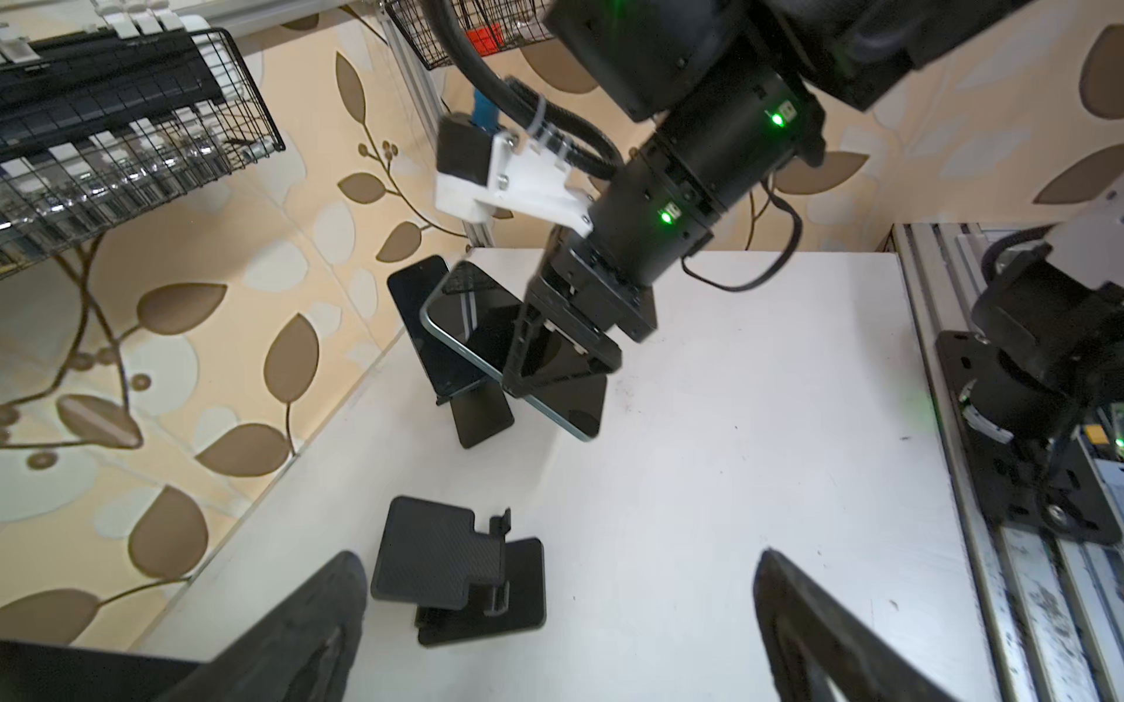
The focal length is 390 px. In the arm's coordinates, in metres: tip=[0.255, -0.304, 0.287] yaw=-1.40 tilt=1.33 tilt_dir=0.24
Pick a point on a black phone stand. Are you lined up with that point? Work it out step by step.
Black phone stand: pixel (455, 578)
Spot straight below the gripper: below the picture
Gap right in the picture ~ -0.124 m
Gap up in the picture ~ 0.079 m
Picture right, in the arm's axes = (cos(yaw), sin(yaw)) = (cos(-1.40), sin(-1.40)) = (0.170, -0.985)
Picture up, in the arm's axes = (-sin(yaw), cos(yaw)) = (0.985, 0.170)
Move = gap right * picture right + gap up * picture up = -0.124 * (0.170, -0.985) + 0.079 * (0.985, 0.170) = (0.057, 0.136) m
Goal = tip + move = (0.255, -0.304) + (0.057, 0.136) = (0.312, -0.168) m
Distance to move = sqrt(0.057**2 + 0.136**2) = 0.147 m
Lined up (within 0.02 m)? 0.147 >= 0.02, so no
